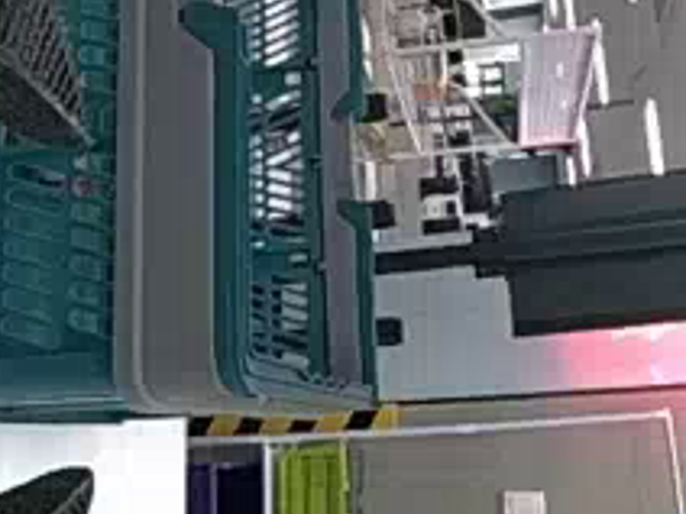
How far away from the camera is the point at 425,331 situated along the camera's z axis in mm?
2326

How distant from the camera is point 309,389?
0.368 m

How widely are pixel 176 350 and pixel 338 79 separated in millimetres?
414

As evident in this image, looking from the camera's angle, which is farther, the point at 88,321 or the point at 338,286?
the point at 338,286

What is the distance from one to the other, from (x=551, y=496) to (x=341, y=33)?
5.972ft

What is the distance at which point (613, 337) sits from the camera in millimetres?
2187

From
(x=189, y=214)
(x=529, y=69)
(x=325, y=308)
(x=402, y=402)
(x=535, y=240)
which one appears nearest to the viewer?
(x=189, y=214)

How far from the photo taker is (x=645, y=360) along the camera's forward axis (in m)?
2.145

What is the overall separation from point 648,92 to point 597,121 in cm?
82.7

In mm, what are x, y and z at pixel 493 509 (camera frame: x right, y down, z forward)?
(465, 781, 2110)

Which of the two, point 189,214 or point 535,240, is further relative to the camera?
point 535,240

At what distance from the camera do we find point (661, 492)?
2.016 metres

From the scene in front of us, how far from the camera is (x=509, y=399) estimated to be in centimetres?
220.7

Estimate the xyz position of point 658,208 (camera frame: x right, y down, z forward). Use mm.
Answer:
(678, -103, 1496)

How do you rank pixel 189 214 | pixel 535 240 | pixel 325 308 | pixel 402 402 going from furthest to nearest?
pixel 402 402 > pixel 535 240 > pixel 325 308 > pixel 189 214

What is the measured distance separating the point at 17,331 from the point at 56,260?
3.6cm

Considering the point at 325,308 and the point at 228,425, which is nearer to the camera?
the point at 325,308

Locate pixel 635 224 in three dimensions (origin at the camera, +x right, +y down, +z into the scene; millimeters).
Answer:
(616, -67, 1466)

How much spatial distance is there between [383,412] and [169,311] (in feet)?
6.769

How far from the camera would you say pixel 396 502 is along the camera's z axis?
7.192 feet

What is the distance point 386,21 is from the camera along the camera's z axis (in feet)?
6.711

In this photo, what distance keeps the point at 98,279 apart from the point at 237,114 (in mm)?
96

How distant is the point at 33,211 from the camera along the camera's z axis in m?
0.332
